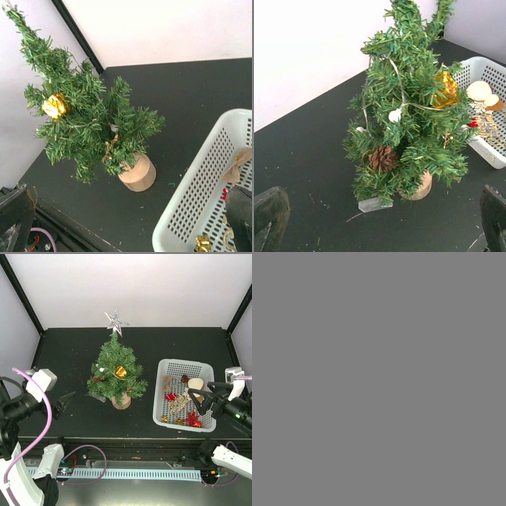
The estimated distance from the small white bead located at (395, 115) to the pine cone located at (382, 158) is 8 cm.
The distance between the camera and pixel (408, 223) comes out to 48 cm.
Along the camera's viewing axis, pixel (337, 127) is 70 cm out.
The additional distance from the camera to pixel (275, 160), beyond the small white bead located at (395, 115), is 39 cm.
The depth of the pine cone located at (382, 158) is 31 cm.
Relative to the camera, pixel (374, 81) sits at a depth of 26 cm.
